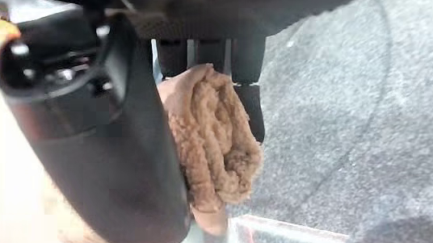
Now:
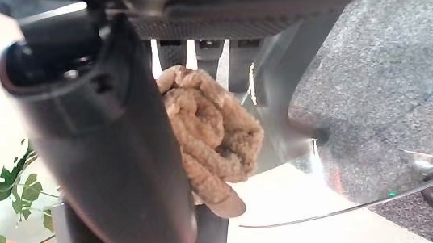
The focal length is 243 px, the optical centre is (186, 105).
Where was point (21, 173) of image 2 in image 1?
out of view
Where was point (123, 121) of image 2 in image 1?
on the gripper
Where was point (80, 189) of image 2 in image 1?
on the gripper
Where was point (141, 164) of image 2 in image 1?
on the gripper
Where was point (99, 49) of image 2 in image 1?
on the gripper
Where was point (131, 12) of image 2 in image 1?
on the gripper
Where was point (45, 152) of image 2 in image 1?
on the gripper
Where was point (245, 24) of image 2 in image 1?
on the gripper
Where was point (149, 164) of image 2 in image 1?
on the gripper
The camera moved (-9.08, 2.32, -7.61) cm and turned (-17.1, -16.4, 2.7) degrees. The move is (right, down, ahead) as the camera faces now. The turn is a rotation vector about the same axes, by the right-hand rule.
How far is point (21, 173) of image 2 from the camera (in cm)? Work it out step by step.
Same point in image 1: out of view, so can't triangulate
Depth ≈ 114.9 cm
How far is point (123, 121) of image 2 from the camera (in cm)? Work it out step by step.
Same point in image 1: it moves with the camera, so can't triangulate
Depth ≈ 6.8 cm
